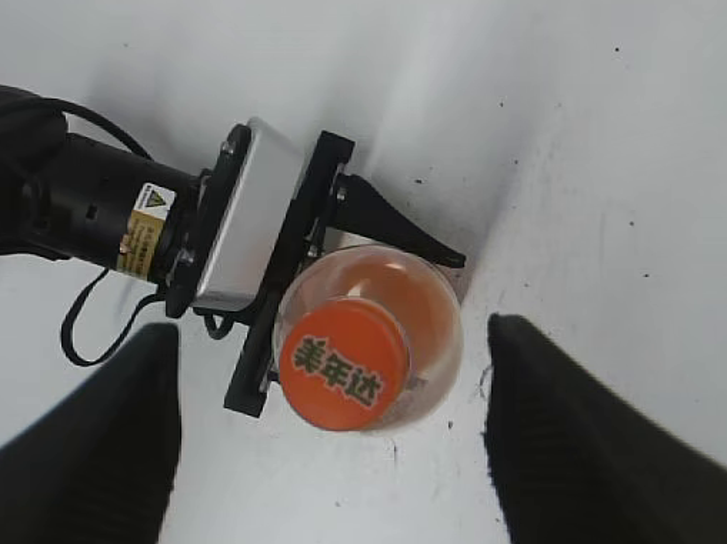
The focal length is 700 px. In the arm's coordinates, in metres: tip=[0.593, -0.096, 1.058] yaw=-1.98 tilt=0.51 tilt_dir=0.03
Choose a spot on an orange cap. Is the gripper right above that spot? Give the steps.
Orange cap: at (344, 361)
Spot straight below the gripper: (376, 340)
Offset right in the image: about -0.008 m
Offset up in the image: about -0.004 m
Image right, in the arm's axes = (cos(yaw), sin(yaw)) = (cos(-1.98), sin(-1.98)) = (-0.398, -0.917)
Image up, in the arm's axes = (-sin(yaw), cos(yaw)) = (0.917, -0.398)
Move = offset right * image right + offset up * image up = -0.008 * (-0.398, -0.917) + (-0.004) * (0.917, -0.398) = (0.000, 0.009) m
New position = tip + move = (0.593, -0.096) + (0.000, 0.009) = (0.593, -0.087) m
Distance to move = sqrt(0.000^2 + 0.009^2) = 0.009 m
Lined up (within 0.02 m)? 0.009 < 0.02, so yes
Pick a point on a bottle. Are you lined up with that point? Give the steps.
Bottle: at (367, 327)
Spot straight below the gripper: (376, 340)
Offset right in the image: about -0.003 m
Offset up in the image: about 0.003 m
Image right, in the arm's axes = (cos(yaw), sin(yaw)) = (cos(-1.98), sin(-1.98)) = (-0.398, -0.917)
Image up, in the arm's axes = (-sin(yaw), cos(yaw)) = (0.917, -0.398)
Move = offset right * image right + offset up * image up = -0.003 * (-0.398, -0.917) + 0.003 * (0.917, -0.398) = (0.004, 0.002) m
New position = tip + move = (0.593, -0.096) + (0.004, 0.002) = (0.597, -0.094) m
Distance to move = sqrt(0.004^2 + 0.002^2) = 0.004 m
Lined up (within 0.02 m)? 0.004 < 0.02, so yes
